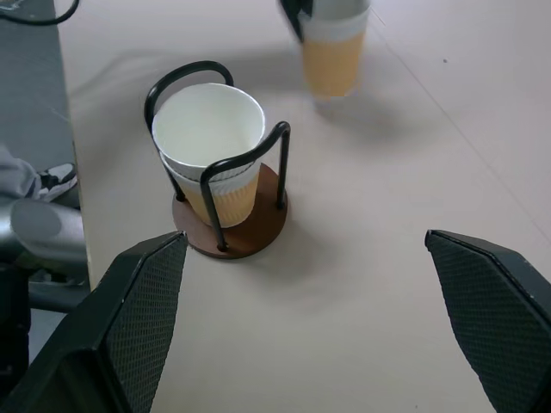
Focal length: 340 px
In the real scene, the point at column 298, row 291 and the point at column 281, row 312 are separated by 2.3 cm, point to point.
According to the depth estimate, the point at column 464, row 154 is 36.7 cm from the camera.
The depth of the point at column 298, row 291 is 28.5 cm.
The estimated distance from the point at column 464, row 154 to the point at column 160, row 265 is 38.0 cm.
